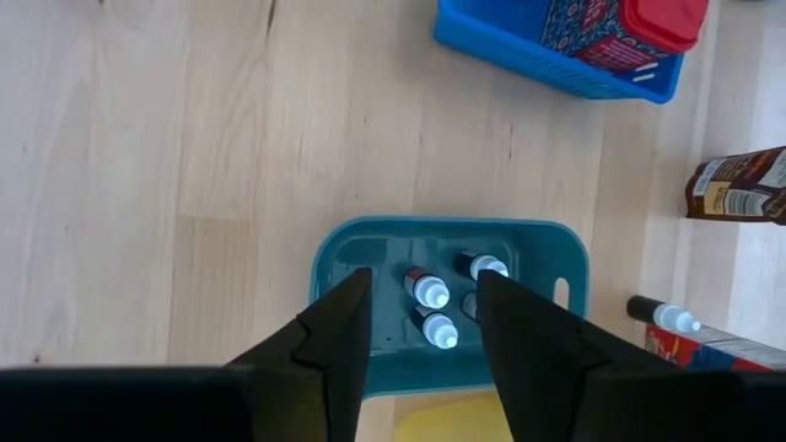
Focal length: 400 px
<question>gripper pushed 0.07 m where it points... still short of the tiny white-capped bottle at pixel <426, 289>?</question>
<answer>Yes.</answer>
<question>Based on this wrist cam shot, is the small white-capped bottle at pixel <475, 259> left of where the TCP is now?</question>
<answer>No.</answer>
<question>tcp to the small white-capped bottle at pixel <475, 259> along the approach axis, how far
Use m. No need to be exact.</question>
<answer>Close to 0.12 m.</answer>
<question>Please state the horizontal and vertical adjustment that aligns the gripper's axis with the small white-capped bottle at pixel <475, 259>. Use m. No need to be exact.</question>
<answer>It's 0.04 m to the right and 0.05 m down in the gripper's frame.</answer>
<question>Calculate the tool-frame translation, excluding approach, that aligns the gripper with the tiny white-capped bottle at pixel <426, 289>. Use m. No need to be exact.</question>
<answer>The alignment correction needed for the tiny white-capped bottle at pixel <426, 289> in the gripper's frame is 0.01 m to the right and 0.06 m down.</answer>
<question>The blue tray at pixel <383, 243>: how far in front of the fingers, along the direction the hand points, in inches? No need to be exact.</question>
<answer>The blue tray at pixel <383, 243>: 5 in.</answer>
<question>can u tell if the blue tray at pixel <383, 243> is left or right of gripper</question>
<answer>Left, I think.</answer>
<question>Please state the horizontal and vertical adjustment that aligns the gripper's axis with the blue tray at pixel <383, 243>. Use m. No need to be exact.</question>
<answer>Aligning the claw with the blue tray at pixel <383, 243> in the tool frame takes 0.02 m to the left and 0.05 m down.</answer>
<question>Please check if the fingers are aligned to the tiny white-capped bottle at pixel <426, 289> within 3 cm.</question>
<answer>No.</answer>
